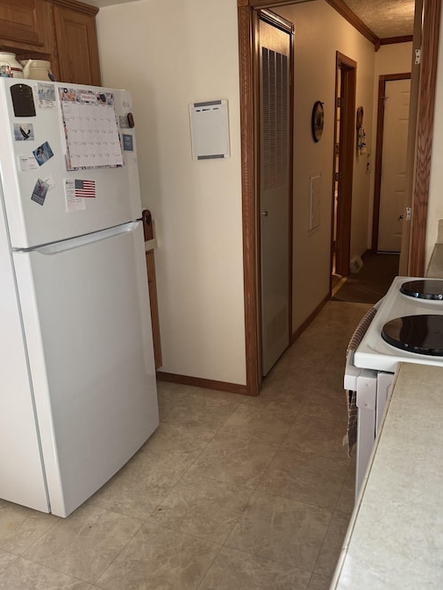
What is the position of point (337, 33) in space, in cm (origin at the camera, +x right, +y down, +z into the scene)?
(99, -223, 449)

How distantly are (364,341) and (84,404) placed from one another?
1.25 metres

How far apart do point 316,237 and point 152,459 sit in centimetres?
247

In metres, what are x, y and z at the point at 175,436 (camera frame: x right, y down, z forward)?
(-0.24, 0.73, 2.71)

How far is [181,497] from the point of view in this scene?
2244mm

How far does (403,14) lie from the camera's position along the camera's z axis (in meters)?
4.90

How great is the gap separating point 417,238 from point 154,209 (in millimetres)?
1440

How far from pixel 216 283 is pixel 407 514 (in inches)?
90.9

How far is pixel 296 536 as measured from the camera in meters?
2.00

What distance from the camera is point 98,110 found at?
2.10 meters

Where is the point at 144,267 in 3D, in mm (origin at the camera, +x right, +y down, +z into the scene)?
(-369, -130, 2481)

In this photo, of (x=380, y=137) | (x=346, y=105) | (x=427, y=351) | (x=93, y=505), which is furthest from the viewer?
(x=380, y=137)

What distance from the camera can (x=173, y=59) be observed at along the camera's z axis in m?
2.77

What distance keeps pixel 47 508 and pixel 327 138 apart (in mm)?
3604

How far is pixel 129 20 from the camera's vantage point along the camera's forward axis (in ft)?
9.16

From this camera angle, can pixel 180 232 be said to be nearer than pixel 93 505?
No

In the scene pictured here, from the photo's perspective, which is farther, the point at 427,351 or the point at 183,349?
the point at 183,349

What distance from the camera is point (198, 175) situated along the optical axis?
2.88 m

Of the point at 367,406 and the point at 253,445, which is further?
the point at 253,445

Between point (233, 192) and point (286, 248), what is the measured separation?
0.85m

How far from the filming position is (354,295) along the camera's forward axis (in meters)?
4.94

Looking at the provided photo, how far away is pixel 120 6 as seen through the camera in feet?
9.14

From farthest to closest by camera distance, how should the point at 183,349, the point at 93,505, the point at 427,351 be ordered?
the point at 183,349 > the point at 93,505 > the point at 427,351
